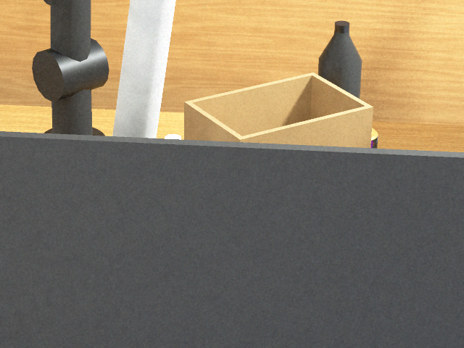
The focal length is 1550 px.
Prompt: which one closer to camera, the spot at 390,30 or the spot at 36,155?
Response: spot at 36,155

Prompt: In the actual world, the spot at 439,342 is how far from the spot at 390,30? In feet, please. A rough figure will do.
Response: 3

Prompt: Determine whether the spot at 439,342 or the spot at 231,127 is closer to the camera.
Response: spot at 439,342

